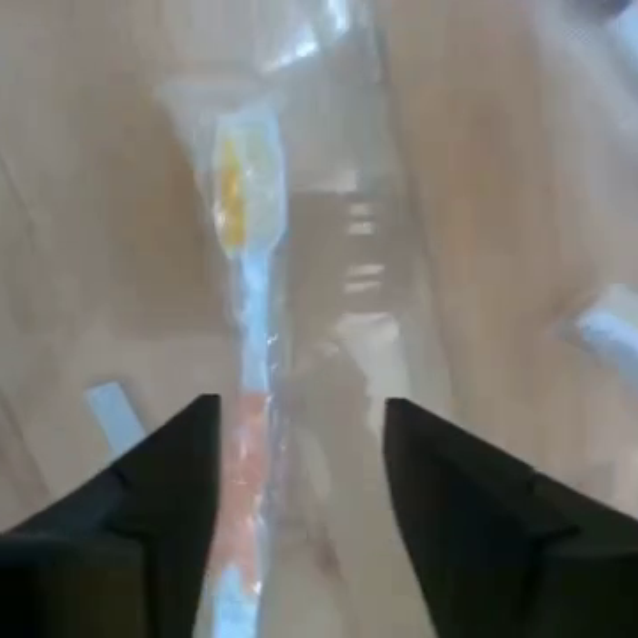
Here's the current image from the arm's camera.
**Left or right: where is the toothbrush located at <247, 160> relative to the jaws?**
left

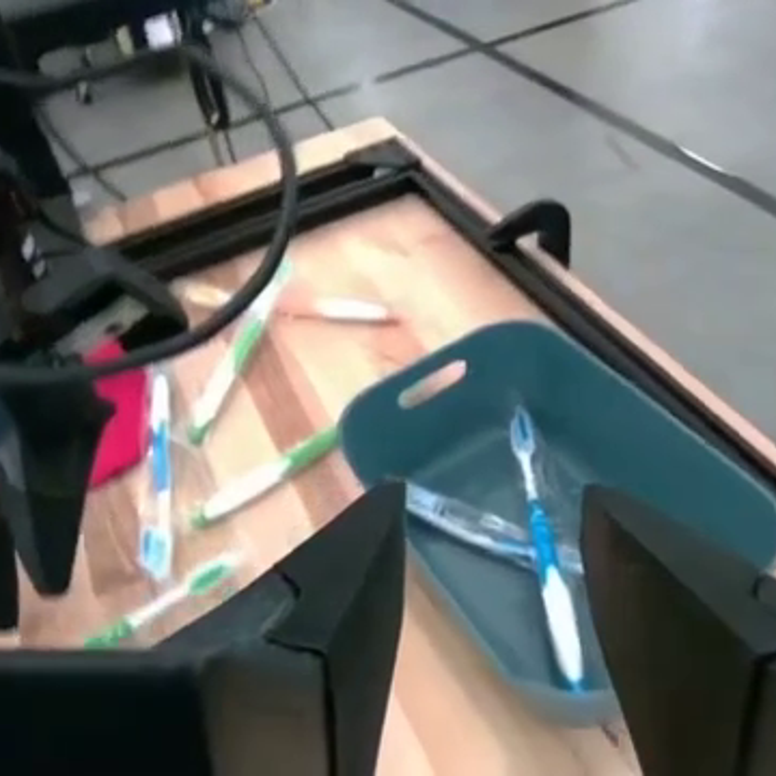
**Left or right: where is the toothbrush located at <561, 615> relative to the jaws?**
right

